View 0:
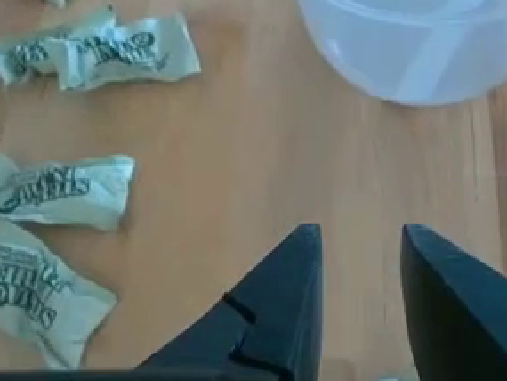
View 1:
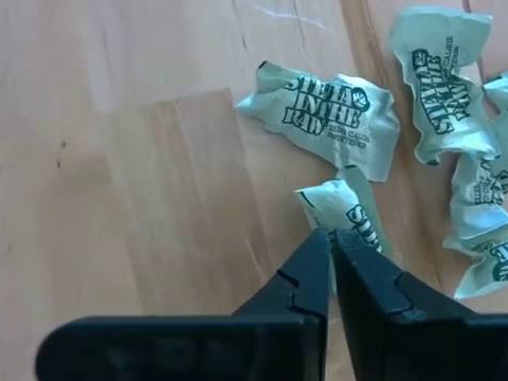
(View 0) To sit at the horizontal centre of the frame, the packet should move right.
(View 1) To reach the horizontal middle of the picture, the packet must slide left.
